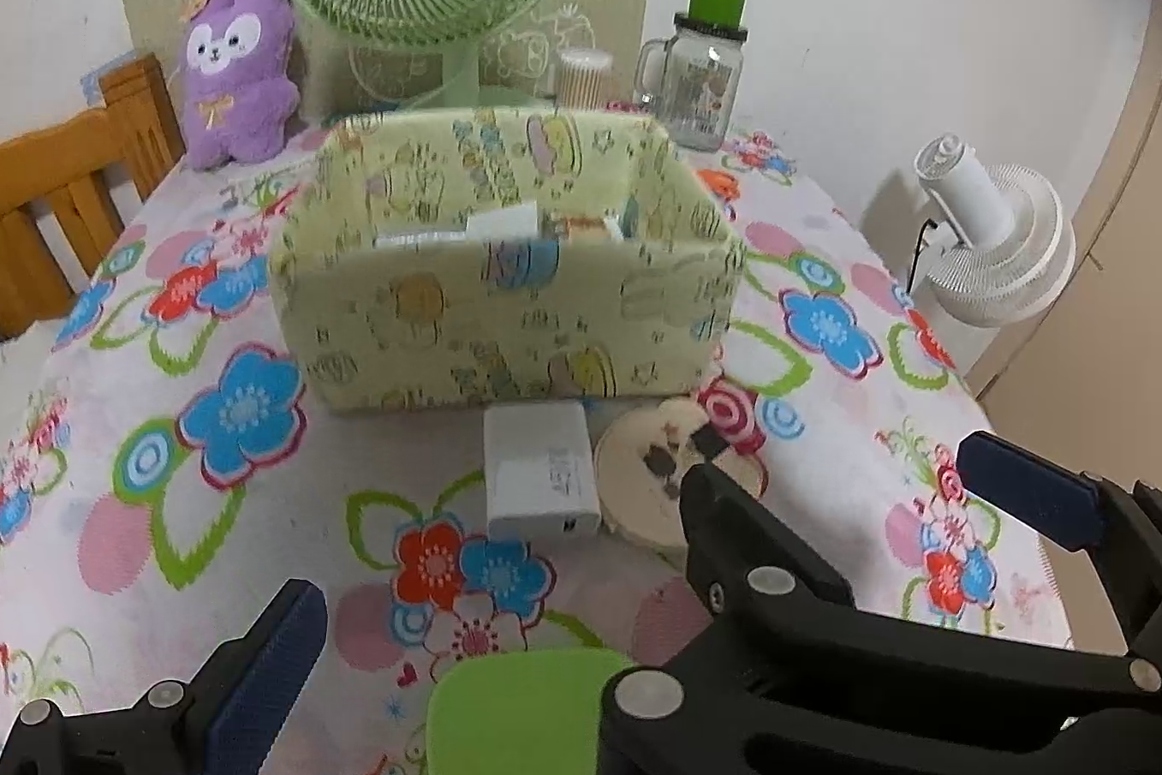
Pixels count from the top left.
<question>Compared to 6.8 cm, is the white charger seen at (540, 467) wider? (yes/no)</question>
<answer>no</answer>
